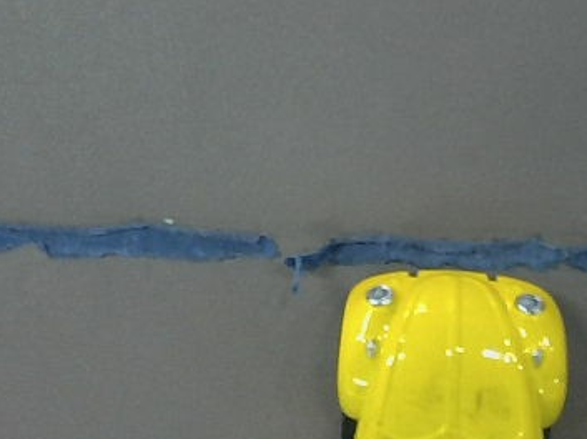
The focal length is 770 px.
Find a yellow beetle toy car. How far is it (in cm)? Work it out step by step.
Pixel: (453, 411)
Endpoints: (340, 406), (564, 406)
Size in pixels = 564 - 340 = 224 px
True size ~ 4.4 cm
Depth = focal length * true size / size in pixels = 770 * 4.4 / 224 = 15.1 cm
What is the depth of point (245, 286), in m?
0.183
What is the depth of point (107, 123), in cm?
18.6
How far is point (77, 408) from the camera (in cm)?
18.4
